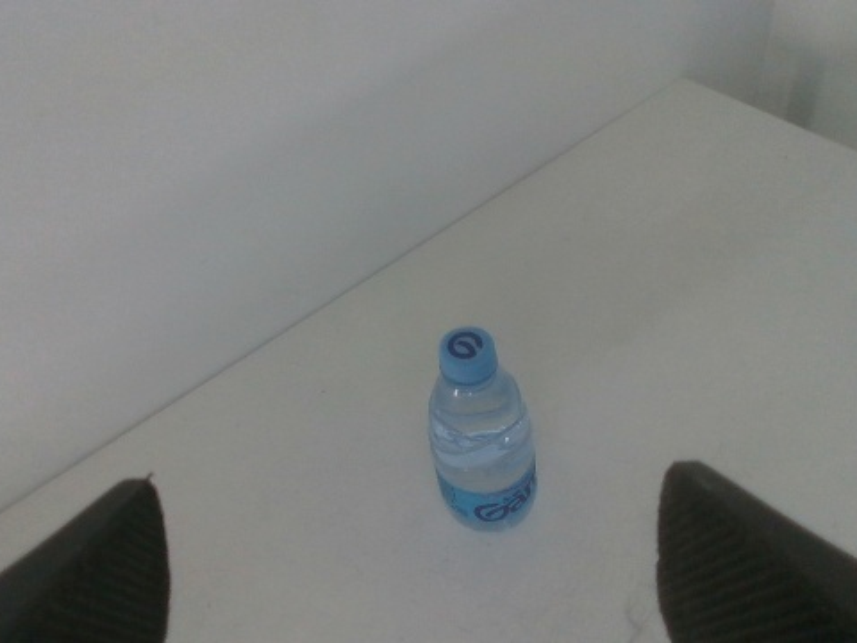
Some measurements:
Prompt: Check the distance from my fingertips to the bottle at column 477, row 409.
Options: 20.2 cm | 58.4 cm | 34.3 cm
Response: 34.3 cm

